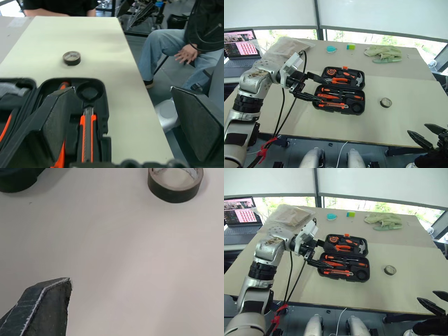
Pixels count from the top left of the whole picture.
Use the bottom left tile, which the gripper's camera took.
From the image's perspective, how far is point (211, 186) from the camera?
0.863 ft

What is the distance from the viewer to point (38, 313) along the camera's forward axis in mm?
69

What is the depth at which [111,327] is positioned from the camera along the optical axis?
0.204 meters

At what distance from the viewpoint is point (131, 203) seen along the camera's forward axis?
0.849ft

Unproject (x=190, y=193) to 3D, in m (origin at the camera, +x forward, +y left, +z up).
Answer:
(0.248, -0.072, 0.054)

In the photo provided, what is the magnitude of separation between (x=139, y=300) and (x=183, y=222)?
0.086 meters

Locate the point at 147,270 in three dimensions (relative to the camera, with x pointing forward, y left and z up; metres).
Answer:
(0.225, -0.031, -0.016)

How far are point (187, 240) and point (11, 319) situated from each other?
19.5 cm

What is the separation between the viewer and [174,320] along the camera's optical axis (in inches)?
7.91

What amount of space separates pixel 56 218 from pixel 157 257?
3.89 inches

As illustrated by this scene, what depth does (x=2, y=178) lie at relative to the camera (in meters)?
0.252

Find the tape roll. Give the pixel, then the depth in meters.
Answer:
[175,175], 0.262 meters

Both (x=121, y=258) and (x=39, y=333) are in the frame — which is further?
(x=121, y=258)

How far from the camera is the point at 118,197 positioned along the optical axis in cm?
26.3

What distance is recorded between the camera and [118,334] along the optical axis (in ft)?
0.660

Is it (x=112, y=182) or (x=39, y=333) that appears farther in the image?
(x=112, y=182)

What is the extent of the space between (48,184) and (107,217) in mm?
69

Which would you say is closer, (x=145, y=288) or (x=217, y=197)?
(x=145, y=288)
